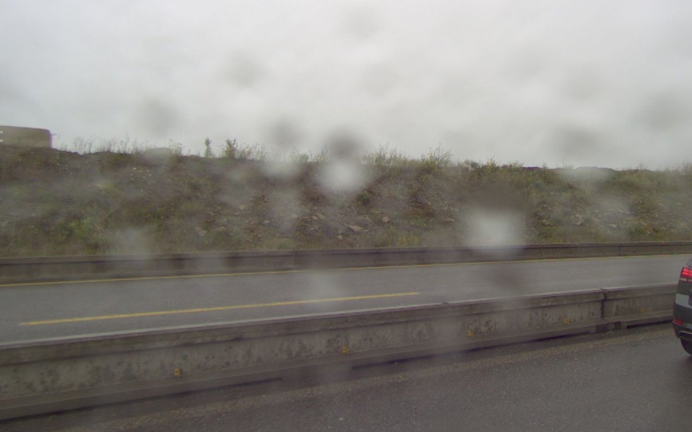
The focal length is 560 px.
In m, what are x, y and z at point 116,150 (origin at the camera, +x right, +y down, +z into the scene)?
(-8.80, -2.44, 21.65)

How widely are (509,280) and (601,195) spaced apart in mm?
24521

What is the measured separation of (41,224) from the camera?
1742 centimetres

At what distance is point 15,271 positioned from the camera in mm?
10435

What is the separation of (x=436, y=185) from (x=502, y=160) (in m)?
7.40

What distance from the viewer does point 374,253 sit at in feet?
46.6

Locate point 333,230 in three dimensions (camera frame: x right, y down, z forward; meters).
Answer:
(-0.47, 0.52, 21.35)

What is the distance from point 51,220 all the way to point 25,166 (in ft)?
10.4

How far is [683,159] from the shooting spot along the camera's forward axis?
4266 cm

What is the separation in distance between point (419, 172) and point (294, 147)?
6.41 meters

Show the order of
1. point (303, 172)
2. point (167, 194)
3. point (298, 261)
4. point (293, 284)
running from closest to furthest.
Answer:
1. point (293, 284)
2. point (298, 261)
3. point (167, 194)
4. point (303, 172)

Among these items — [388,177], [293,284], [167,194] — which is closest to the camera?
[293,284]

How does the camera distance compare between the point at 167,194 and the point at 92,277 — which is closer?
the point at 92,277

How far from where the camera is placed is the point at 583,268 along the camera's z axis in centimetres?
1301

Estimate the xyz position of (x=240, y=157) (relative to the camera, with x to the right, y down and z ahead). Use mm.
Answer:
(-4489, -2415, 23895)

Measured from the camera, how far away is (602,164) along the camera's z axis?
38.7 metres

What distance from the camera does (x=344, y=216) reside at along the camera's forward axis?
22737mm

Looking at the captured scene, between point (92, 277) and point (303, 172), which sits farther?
point (303, 172)

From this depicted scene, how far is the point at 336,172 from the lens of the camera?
2519 centimetres

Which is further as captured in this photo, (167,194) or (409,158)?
(409,158)

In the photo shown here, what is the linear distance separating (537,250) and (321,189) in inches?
390

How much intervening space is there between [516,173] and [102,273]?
79.0 feet

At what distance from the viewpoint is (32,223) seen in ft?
56.1
